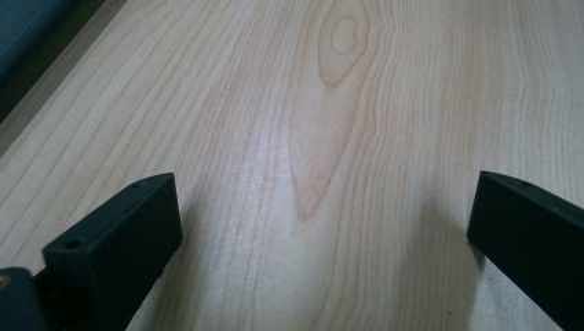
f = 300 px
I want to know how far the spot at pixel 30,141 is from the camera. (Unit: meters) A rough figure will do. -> 0.14 meters
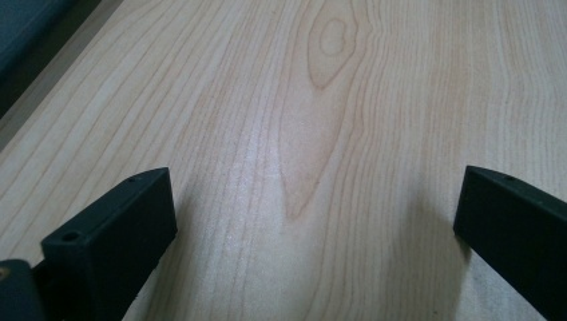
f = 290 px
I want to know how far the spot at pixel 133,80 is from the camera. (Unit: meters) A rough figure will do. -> 0.15 meters
